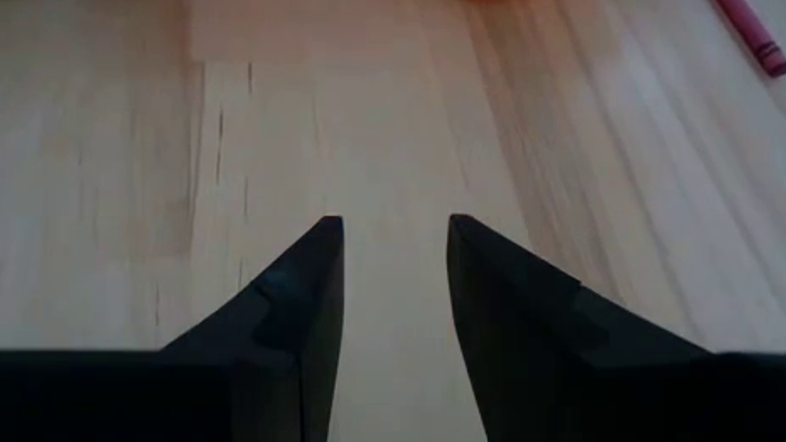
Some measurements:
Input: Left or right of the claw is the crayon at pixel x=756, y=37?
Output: Right
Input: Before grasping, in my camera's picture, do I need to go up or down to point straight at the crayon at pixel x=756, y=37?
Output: Up
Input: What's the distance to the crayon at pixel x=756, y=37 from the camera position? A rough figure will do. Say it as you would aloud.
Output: Twenty-six centimetres
